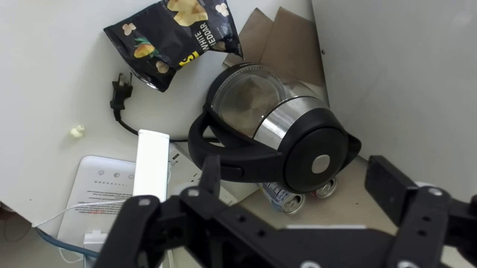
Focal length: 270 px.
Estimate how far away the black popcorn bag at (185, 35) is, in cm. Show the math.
True size ≈ 15.6 cm
Endpoints: (126, 62), (232, 15)
Size in the image = √((232 - 126)² + (62 - 15)²) = 116 px
Depth = focal length · true size / size in the image = 270 · 15.6 / 116 = 36.3 cm
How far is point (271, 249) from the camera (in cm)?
7.5
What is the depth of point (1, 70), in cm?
34.3
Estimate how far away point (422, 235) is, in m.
0.083
